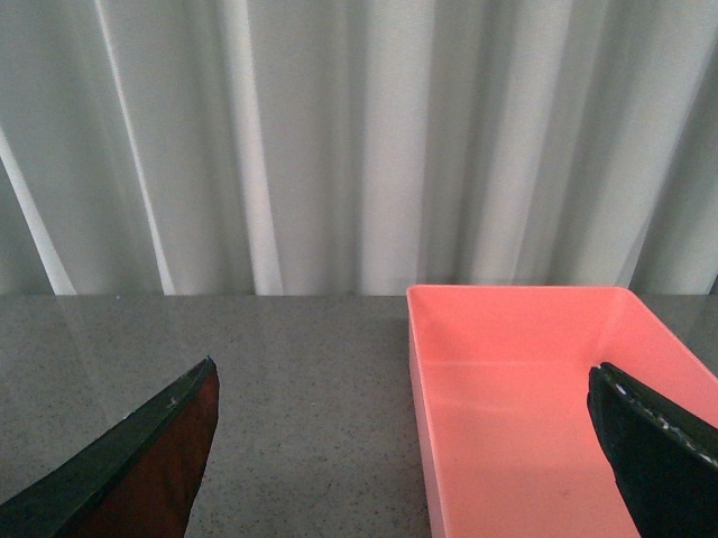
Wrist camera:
(1) Give me the depth of the bin at <516, 325>.
Solution: Somewhere near 20.4in.
(2) Measure the straight-line distance from the spot at pixel <327, 503> to the spot at pixel <283, 489>.
Solution: About 1.6in, straight-line.
(3) Tell me the distance from the viewpoint to the spot at pixel <283, 489>.
Solution: Approximately 15.4in.
(4) What margin of depth does the spot at pixel <153, 76> have over the spot at pixel <327, 503>?
Solution: It's 5.2in deeper.
